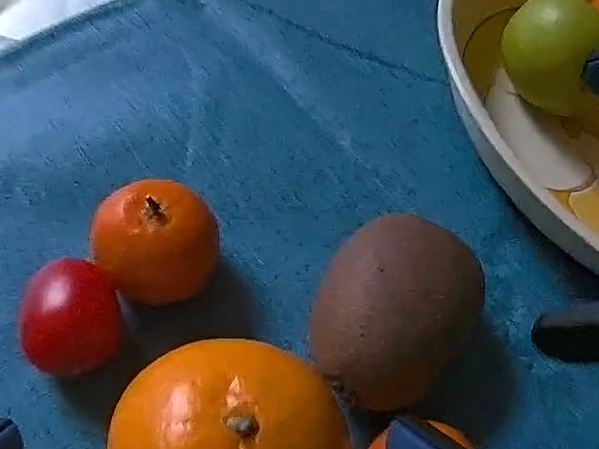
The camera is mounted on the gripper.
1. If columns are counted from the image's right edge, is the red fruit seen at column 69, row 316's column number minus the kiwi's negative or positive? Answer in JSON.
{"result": "positive"}
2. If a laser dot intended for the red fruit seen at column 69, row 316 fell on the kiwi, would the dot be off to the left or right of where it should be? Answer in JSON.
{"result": "right"}
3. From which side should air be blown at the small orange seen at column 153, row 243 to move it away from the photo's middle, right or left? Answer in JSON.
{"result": "right"}
